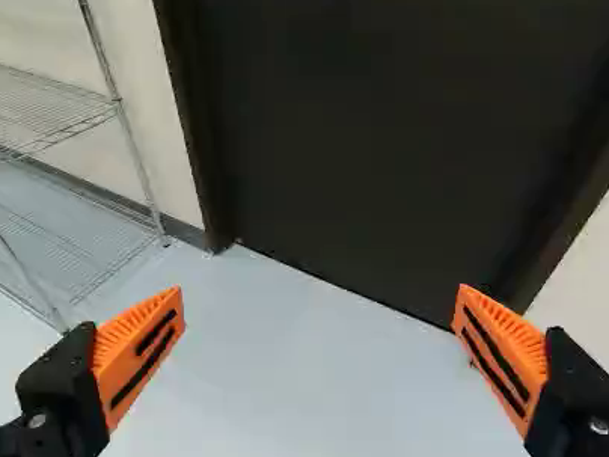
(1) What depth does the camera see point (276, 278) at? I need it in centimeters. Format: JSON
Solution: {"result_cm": 125.6}
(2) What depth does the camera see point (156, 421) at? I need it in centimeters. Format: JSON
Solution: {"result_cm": 92.6}
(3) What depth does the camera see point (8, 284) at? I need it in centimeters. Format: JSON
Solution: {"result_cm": 123.9}
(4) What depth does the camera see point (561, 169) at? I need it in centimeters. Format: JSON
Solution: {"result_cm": 67.0}
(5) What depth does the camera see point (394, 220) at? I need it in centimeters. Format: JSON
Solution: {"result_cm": 94.9}
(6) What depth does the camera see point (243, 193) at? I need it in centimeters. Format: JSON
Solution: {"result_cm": 120.4}
